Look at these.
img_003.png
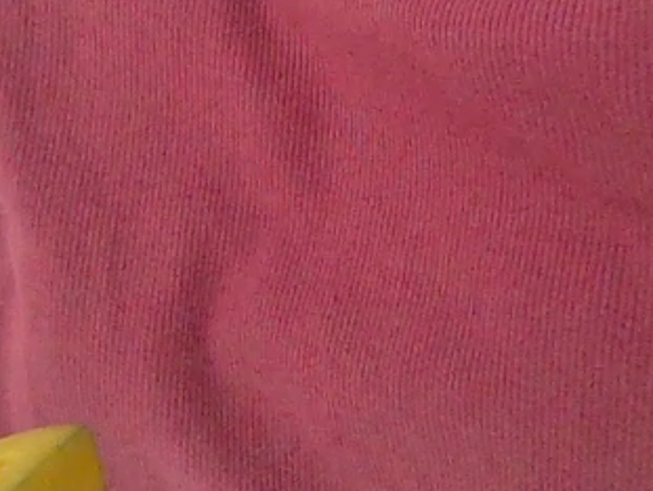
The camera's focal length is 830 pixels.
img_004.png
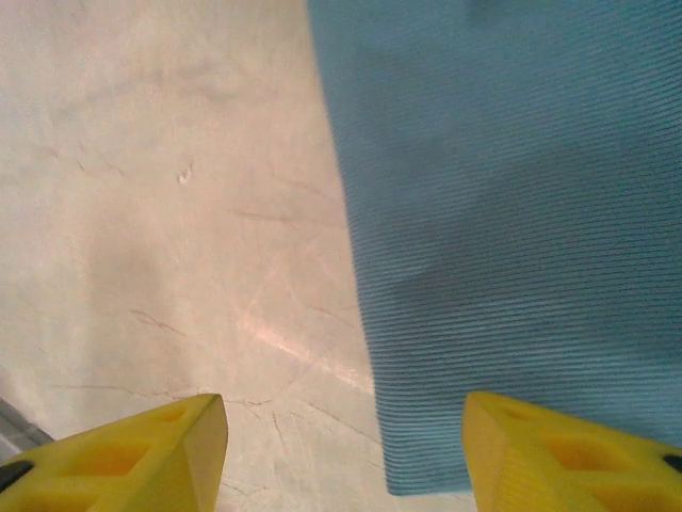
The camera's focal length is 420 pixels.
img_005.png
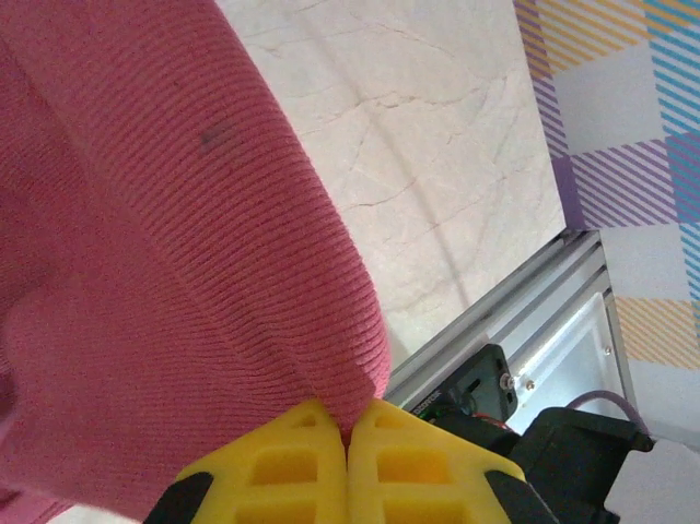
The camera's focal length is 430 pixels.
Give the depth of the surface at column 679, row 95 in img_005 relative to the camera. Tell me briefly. Estimated at 14.7 in.
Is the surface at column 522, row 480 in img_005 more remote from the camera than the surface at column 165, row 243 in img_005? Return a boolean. false
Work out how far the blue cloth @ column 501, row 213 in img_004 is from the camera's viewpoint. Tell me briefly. Close to 4.8 in.
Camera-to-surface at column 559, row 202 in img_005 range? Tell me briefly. Close to 17.1 in.
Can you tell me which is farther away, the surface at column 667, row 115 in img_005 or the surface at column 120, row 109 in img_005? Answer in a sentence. That would be the surface at column 667, row 115 in img_005.
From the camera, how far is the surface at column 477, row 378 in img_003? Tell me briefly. 6.9 in.
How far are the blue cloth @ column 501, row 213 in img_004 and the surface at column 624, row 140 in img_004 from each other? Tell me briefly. I'd say 1.5 in.
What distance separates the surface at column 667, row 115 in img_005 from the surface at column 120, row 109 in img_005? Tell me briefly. That's roughly 18.2 in.
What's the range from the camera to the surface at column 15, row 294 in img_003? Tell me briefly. Looks like 8.7 in.
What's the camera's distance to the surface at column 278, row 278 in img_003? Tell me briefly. Estimated at 7.9 in.
